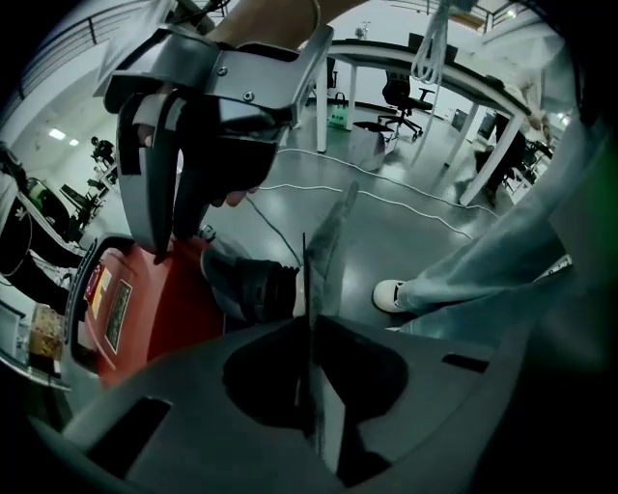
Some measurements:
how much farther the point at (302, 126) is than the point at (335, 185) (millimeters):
635
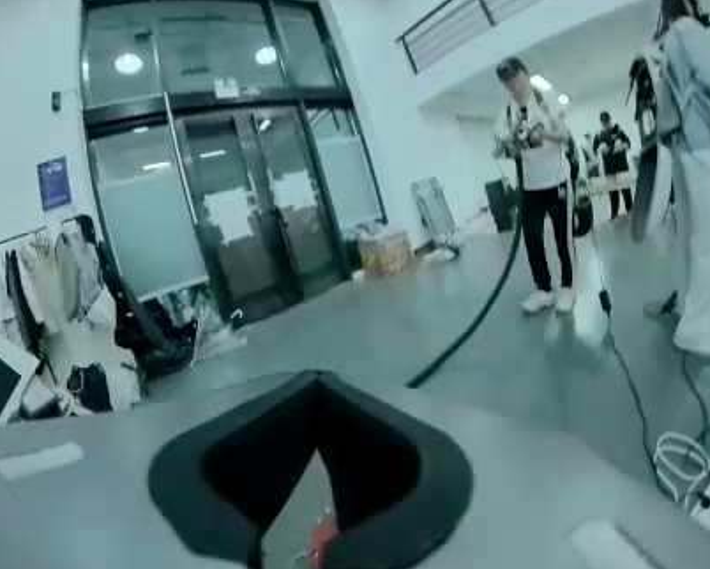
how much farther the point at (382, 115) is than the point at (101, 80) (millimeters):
1781
